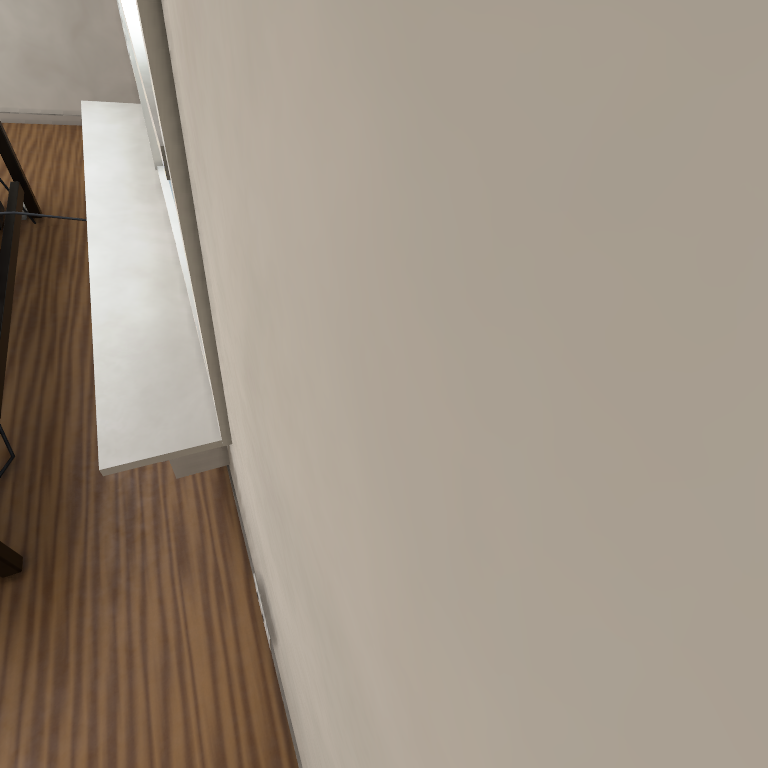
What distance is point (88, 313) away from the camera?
2595mm

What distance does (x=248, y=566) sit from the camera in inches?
72.90

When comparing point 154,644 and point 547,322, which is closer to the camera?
point 547,322

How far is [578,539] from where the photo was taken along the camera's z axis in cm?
6.7

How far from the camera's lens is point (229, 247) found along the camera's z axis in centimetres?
37.5

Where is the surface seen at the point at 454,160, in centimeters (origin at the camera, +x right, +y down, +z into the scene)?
(1.3, -4.0, 7.5)

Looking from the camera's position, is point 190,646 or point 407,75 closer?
point 407,75

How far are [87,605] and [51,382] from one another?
1.232 meters

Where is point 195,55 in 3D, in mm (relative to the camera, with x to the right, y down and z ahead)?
(-147, -256, 325)

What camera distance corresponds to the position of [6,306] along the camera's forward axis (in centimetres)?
216.4

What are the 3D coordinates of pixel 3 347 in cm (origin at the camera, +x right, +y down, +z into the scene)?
(-184.8, -17.7, 202.2)

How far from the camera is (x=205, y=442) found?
4.554 ft

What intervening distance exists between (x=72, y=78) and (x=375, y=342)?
544.8cm

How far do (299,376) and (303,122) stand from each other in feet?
0.397

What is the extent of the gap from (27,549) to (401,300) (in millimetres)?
2318

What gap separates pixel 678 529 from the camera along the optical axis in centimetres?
5.1

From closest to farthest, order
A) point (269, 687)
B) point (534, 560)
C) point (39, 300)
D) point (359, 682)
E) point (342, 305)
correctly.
point (534, 560) → point (342, 305) → point (359, 682) → point (269, 687) → point (39, 300)

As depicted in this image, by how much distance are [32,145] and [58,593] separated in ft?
13.160

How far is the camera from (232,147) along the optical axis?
26.4 cm

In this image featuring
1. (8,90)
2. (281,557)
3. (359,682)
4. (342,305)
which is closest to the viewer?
(342,305)

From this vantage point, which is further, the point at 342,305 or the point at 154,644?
the point at 154,644

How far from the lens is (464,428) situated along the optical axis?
0.090 meters

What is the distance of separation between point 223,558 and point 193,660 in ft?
1.252
